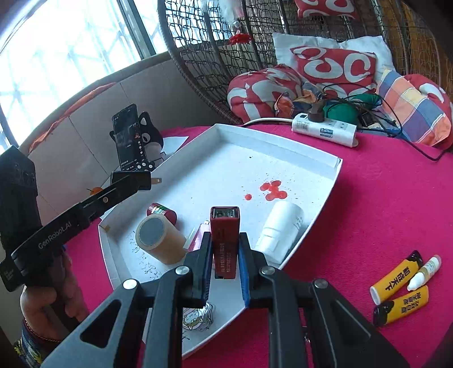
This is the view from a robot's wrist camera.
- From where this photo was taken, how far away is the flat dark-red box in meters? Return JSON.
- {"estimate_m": 0.11}
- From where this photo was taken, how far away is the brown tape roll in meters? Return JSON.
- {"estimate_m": 0.18}
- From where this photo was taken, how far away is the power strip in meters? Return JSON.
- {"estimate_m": 0.26}
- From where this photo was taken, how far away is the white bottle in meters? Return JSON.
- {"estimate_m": 0.16}
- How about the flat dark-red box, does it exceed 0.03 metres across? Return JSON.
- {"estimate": false}
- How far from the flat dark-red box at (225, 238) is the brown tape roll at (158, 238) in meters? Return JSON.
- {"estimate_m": 0.11}
